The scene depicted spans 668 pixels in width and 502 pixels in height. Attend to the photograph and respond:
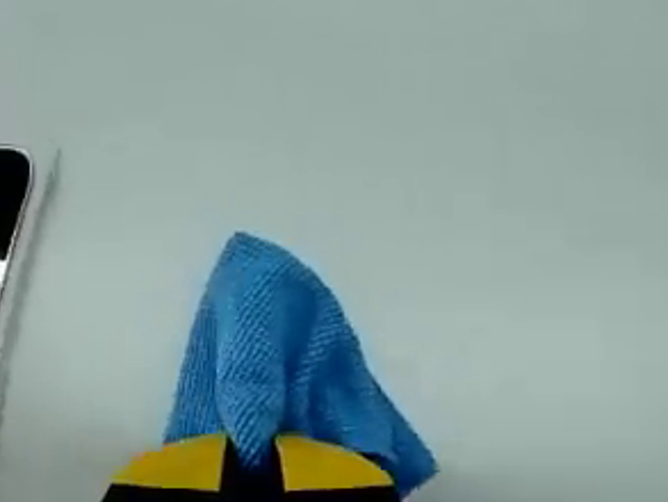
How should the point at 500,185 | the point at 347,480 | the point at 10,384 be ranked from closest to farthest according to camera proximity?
1. the point at 347,480
2. the point at 10,384
3. the point at 500,185

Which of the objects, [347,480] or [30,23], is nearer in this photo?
[347,480]

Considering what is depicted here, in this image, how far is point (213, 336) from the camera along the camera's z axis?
121mm

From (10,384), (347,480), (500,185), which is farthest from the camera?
(500,185)

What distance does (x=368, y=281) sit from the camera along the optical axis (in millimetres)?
154

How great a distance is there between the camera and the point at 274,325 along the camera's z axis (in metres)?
0.118

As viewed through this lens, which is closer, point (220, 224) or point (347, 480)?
point (347, 480)

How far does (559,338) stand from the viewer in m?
0.153

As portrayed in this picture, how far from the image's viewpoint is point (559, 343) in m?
0.153

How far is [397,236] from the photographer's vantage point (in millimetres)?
160

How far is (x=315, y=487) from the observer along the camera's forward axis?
85 millimetres

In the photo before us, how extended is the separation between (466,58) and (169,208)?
0.136 meters

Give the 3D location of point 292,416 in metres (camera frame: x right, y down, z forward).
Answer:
(-0.009, 0.040, 0.113)

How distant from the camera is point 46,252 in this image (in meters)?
0.146

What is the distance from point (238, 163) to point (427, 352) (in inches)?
3.55

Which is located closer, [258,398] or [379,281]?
[258,398]

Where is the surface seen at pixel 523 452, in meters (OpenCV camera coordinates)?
(0.065, 0.066, 0.141)

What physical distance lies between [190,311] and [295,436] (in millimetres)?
59

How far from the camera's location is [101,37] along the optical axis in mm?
179

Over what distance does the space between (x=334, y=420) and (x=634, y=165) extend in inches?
6.53

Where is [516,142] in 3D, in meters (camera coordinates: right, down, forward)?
(0.073, -0.040, 0.176)

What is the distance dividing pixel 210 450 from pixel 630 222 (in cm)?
17.4

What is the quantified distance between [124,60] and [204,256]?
9.5 cm
